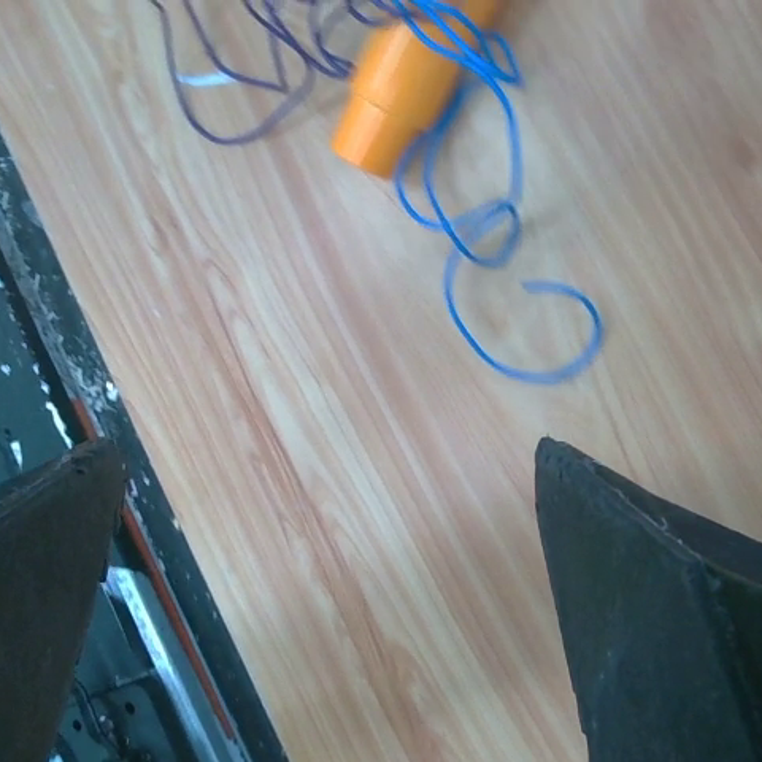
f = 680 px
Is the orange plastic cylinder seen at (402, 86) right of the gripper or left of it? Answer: The lateral correction needed for the orange plastic cylinder seen at (402, 86) is to the right.
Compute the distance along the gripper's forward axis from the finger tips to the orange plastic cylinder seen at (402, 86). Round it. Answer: The gripper's remaining advance to be level with the orange plastic cylinder seen at (402, 86) is 13 cm.
